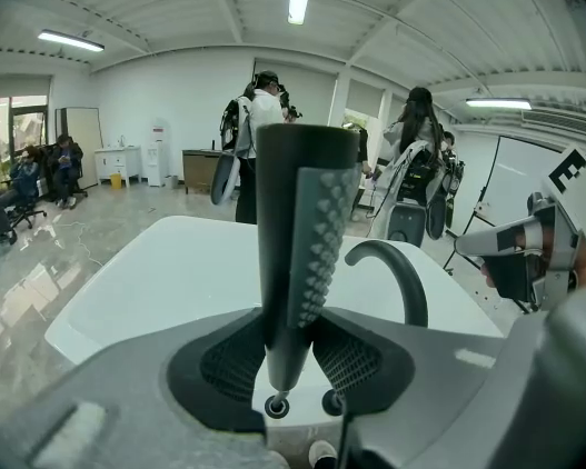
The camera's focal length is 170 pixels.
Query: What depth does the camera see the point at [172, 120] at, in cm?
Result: Approx. 225.7 centimeters
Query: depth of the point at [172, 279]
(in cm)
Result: Approx. 43.8 centimeters
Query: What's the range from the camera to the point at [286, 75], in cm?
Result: Approx. 227.3 centimeters
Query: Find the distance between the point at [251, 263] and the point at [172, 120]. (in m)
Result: Approx. 3.398 meters
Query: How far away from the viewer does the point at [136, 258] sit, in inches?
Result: Approx. 18.0 inches
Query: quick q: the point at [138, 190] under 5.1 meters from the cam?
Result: Yep
